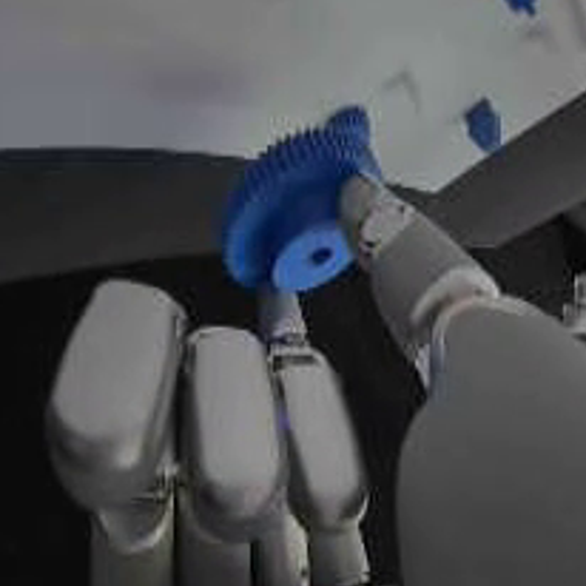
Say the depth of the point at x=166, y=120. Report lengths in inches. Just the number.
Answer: 6.3
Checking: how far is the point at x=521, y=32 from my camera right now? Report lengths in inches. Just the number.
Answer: 6.3
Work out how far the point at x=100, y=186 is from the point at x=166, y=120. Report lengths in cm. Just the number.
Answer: 5.2
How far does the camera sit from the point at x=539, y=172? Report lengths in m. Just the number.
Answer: 0.366
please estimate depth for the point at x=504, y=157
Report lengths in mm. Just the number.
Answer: 309
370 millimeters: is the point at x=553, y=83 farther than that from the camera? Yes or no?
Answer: no
